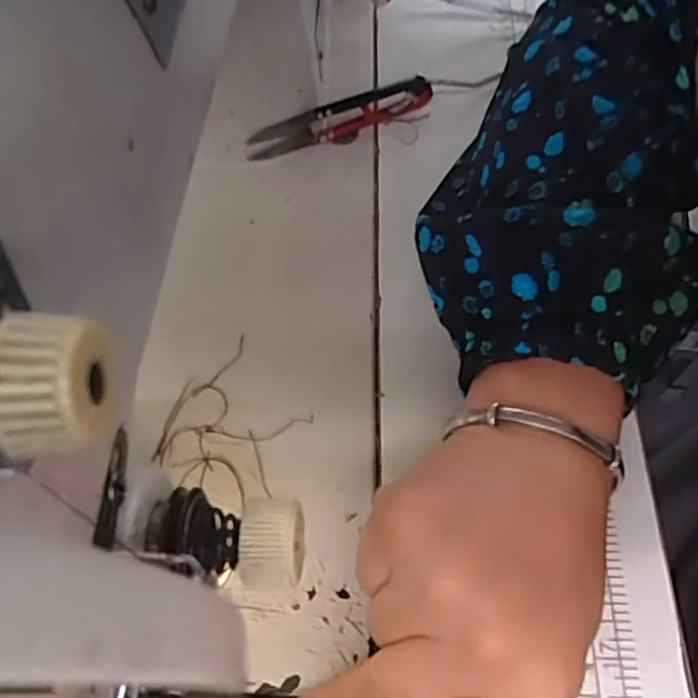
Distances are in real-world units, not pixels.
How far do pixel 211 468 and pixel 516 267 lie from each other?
153 mm

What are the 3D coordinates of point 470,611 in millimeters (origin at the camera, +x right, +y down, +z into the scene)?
(34, 73, 182)

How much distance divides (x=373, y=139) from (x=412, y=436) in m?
0.17

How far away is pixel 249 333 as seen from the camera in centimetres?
31.2

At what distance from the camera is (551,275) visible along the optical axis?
23.0 centimetres

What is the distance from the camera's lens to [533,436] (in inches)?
8.55

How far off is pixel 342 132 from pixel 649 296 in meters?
0.19

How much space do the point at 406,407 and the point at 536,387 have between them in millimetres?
77

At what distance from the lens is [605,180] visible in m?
0.25

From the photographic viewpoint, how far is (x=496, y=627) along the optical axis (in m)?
0.18

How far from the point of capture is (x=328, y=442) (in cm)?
28.8

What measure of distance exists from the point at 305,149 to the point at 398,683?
0.26m

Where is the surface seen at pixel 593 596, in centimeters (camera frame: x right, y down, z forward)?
(7.6, 7.7, 20.2)

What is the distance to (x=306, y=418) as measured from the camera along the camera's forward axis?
0.29 m

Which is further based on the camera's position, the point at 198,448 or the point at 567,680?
the point at 198,448

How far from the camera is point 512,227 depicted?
23.9 centimetres

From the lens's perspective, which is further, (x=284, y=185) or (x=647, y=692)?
(x=284, y=185)

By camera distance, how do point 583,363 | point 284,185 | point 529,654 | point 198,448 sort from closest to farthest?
1. point 529,654
2. point 583,363
3. point 198,448
4. point 284,185

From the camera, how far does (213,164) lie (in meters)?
0.35

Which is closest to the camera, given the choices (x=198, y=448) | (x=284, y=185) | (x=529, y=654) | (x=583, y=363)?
(x=529, y=654)

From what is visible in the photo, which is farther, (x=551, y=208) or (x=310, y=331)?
(x=310, y=331)

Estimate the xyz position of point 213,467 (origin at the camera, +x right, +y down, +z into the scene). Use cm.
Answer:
(-5.9, 5.2, 28.4)

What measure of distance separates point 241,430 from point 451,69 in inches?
11.19
